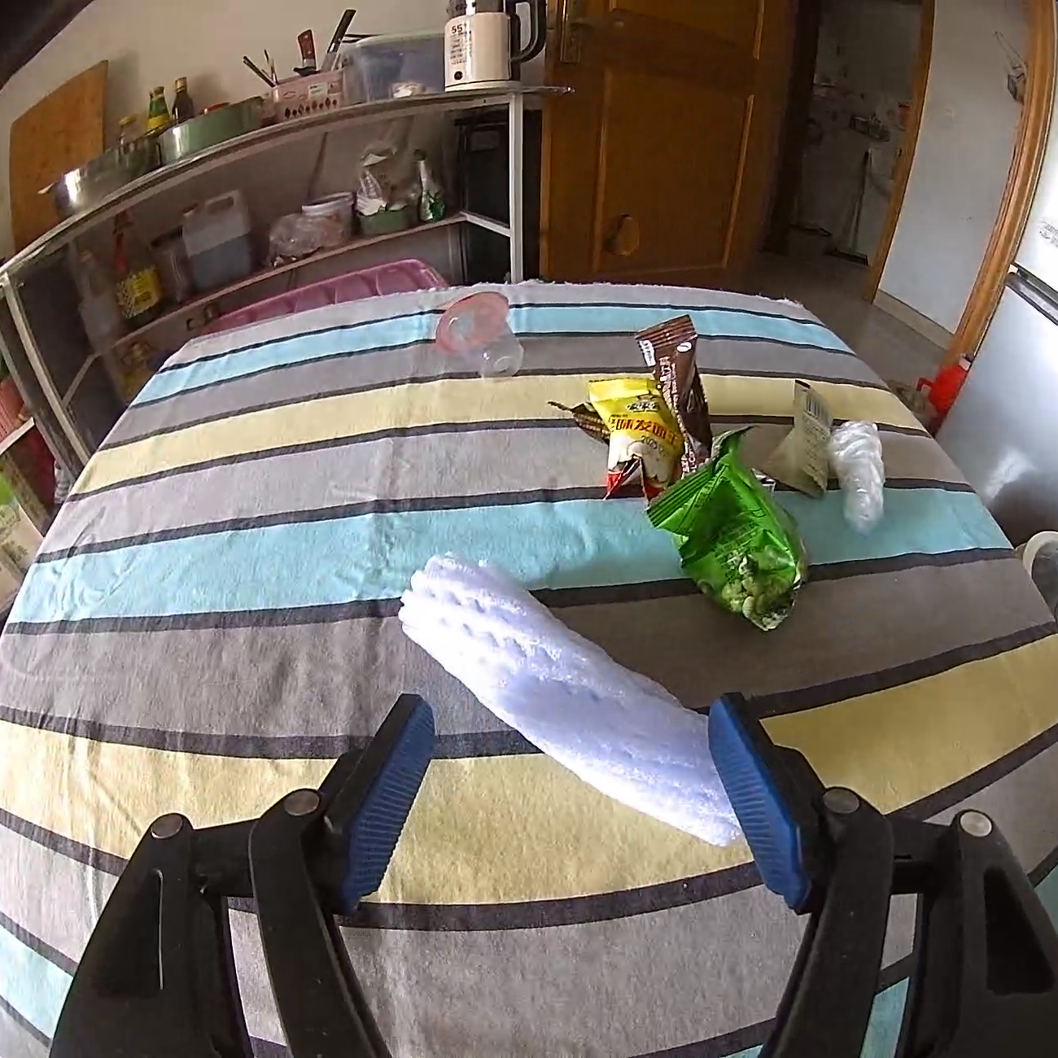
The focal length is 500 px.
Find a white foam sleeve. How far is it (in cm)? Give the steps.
Location: (565, 692)
Opposite edges: (544, 752), (613, 659)
Apparent size = √((613 - 544)² + (752 - 659)²) = 116 px
Real size ≈ 3.1 cm
Depth = focal length · real size / apparent size = 500 · 3.1 / 116 = 13.4 cm
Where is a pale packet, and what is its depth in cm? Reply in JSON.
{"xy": [809, 439], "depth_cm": 22.3}
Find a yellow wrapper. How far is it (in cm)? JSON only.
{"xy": [637, 430], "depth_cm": 19.6}
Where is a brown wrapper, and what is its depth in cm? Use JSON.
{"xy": [675, 375], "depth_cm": 19.7}
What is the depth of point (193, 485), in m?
0.208
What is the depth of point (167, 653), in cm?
14.9
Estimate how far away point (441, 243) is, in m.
1.081
